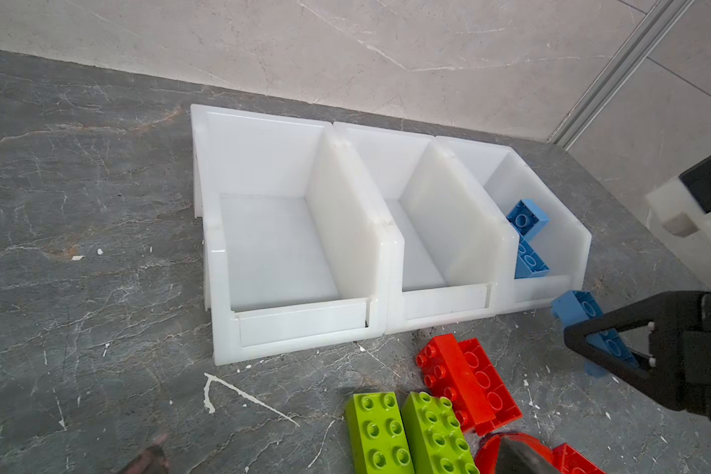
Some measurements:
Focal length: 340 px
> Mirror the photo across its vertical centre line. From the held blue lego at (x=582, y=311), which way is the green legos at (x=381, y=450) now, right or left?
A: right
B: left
A
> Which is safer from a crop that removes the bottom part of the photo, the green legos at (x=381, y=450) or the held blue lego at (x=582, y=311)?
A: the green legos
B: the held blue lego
B
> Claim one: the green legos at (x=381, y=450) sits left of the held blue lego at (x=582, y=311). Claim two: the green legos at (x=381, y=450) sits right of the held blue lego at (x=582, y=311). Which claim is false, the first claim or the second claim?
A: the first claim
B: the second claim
B
